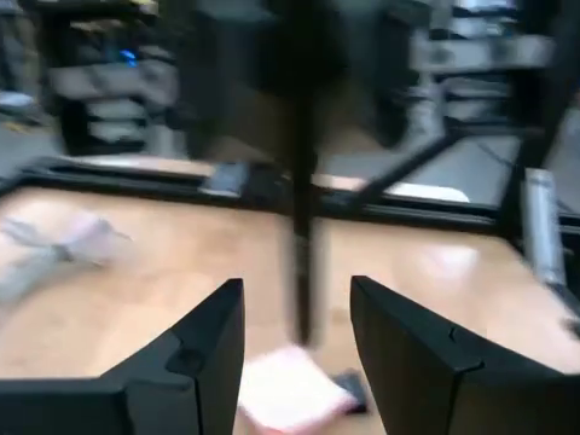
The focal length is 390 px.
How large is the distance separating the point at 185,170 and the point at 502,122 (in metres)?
0.577

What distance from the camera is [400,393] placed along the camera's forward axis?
0.256 ft

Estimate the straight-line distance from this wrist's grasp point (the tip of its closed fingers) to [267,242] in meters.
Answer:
0.395

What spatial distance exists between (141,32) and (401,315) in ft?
0.449

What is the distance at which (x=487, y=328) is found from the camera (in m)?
0.404

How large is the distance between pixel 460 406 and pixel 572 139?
18.946 feet

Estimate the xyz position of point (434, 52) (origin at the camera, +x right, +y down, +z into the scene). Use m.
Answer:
(0.051, -0.059, 0.145)

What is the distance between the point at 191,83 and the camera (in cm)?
12.3

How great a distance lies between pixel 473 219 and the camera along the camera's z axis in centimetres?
59.4

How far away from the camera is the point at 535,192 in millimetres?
536

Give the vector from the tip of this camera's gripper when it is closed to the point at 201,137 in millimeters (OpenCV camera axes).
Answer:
(-30, -46, 16)

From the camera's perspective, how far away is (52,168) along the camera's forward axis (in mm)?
596

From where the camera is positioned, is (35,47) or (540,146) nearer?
(35,47)

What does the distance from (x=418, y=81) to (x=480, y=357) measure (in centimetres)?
10.3

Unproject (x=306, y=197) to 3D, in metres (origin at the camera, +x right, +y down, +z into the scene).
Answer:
(0.003, -0.004, 0.089)

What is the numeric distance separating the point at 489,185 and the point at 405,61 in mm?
3399

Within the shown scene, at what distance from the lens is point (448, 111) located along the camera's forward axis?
0.520 ft

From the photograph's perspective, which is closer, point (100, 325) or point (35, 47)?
point (35, 47)

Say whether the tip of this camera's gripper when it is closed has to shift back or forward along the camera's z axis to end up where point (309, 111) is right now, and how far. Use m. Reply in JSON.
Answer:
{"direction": "back", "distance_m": 0.028}

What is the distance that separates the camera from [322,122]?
85 mm

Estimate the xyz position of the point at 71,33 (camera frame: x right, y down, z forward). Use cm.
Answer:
(-8.2, -6.9, 14.0)

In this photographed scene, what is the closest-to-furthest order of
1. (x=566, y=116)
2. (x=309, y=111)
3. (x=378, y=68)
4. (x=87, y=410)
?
(x=87, y=410) < (x=309, y=111) < (x=378, y=68) < (x=566, y=116)

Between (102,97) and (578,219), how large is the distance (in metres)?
0.703

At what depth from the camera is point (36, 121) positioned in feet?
11.759

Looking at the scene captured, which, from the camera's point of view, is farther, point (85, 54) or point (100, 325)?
point (100, 325)

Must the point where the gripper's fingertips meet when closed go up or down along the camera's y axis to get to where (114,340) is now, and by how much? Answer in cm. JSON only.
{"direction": "down", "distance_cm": 8.7}

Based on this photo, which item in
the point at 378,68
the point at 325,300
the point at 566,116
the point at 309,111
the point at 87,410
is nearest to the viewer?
the point at 87,410
